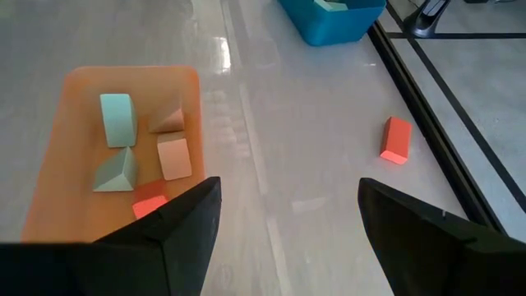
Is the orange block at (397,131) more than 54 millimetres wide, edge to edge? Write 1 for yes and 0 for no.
0
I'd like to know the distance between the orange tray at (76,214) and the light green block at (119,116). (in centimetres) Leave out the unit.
10.6
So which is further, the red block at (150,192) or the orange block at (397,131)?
orange block
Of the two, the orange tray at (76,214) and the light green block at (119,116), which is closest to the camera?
orange tray
